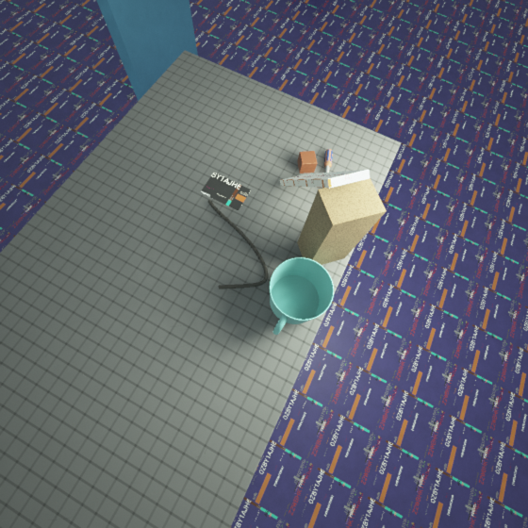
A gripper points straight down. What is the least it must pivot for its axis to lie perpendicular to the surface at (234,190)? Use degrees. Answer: 0°
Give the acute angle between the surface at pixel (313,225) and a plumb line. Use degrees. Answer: 0°
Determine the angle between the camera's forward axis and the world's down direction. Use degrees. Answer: 20°
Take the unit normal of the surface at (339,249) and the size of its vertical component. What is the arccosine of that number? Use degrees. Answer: 90°
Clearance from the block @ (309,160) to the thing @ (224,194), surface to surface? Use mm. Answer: 109 mm
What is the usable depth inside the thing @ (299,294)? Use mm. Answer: 74 mm
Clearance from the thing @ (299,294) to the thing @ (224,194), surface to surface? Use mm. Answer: 160 mm
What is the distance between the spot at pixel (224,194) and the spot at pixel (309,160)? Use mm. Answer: 182 mm
